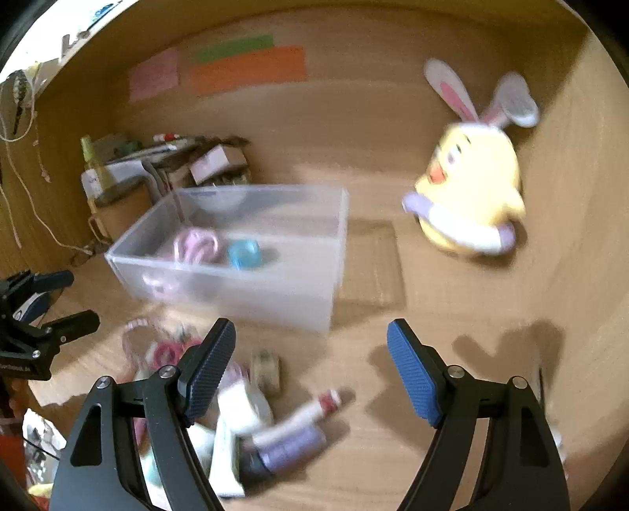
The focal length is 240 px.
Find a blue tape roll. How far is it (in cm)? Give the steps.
Position in the image: (244, 253)
Edges: (227, 254), (262, 254)
Apparent span = 262 - 227 = 35 px
Actual span ~ 4.3 cm
Distance = focal length * actual span / apparent span = 240 * 4.3 / 35 = 29.5 cm
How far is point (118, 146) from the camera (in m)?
0.361
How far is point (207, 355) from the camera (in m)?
0.080
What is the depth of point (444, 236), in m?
0.241
